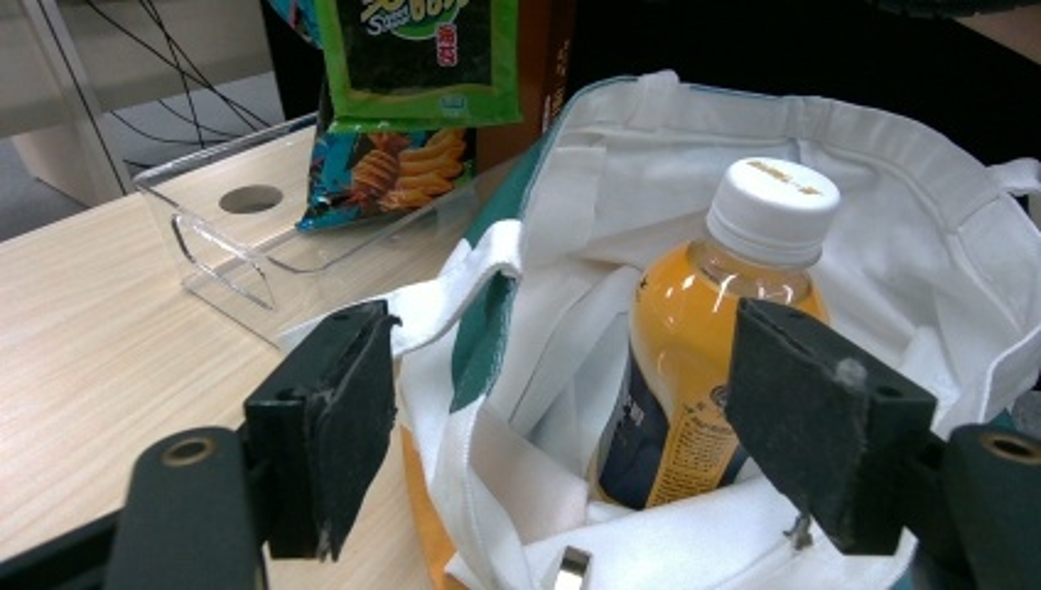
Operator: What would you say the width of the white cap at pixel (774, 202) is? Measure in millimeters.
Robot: It's about 28mm across.
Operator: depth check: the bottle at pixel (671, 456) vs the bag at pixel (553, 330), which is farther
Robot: The bag, it's more distant.
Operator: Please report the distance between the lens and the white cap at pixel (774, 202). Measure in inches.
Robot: About 5.2in.
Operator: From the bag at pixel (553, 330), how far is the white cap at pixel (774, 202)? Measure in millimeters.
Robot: Around 197mm.
